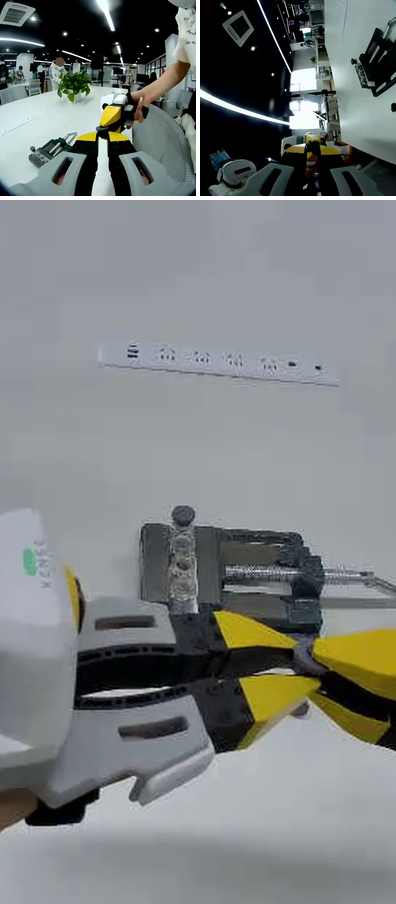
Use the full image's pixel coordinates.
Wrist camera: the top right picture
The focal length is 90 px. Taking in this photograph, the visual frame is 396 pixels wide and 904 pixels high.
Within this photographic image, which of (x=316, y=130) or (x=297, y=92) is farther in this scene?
(x=297, y=92)

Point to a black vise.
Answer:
(383, 65)

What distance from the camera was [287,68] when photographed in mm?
4366

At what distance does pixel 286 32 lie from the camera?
12.714ft

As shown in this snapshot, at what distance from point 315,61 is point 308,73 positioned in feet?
3.763

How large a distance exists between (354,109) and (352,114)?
48 mm

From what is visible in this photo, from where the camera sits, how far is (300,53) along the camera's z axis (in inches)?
196.10

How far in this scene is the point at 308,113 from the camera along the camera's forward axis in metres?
4.254

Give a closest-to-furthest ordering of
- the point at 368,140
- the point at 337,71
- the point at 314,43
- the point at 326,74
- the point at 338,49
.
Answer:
the point at 368,140 < the point at 338,49 < the point at 337,71 < the point at 314,43 < the point at 326,74

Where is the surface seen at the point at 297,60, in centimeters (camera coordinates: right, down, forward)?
(-6.4, -227.6, 493.8)

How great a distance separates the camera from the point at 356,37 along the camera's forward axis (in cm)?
22.1

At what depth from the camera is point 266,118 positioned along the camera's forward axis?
2.002 metres

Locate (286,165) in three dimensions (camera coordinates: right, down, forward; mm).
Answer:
(-13, 60, 60)

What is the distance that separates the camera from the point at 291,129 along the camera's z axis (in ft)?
14.280

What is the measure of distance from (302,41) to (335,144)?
11.954 ft

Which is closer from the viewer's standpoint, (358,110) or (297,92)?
(358,110)

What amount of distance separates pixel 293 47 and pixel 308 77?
2.056m

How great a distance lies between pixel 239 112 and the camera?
134.0 cm
